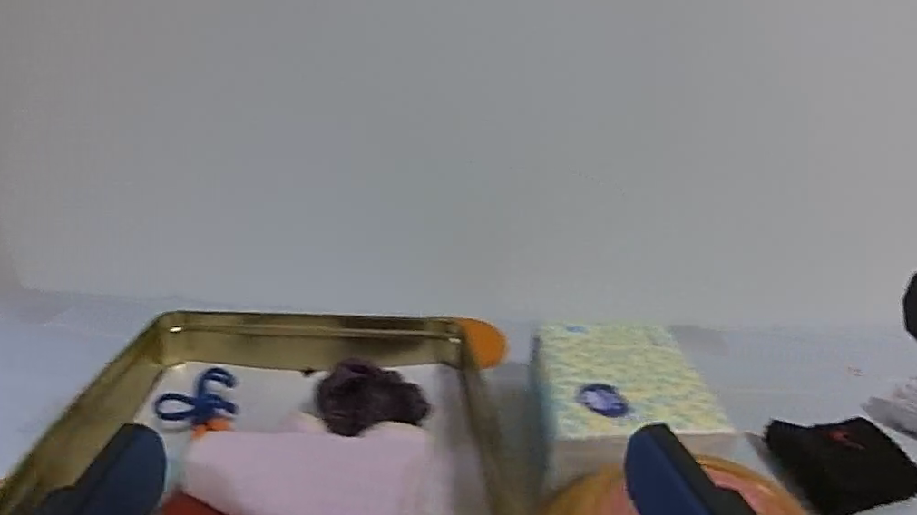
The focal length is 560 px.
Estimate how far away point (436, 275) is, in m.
0.466
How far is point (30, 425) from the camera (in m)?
0.276
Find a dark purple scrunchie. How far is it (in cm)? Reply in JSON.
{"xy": [361, 393], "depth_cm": 27.0}
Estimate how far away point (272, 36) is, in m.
0.415
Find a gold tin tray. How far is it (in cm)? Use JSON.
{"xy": [239, 340], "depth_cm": 33.9}
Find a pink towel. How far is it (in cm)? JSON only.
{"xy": [351, 496], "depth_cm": 19.3}
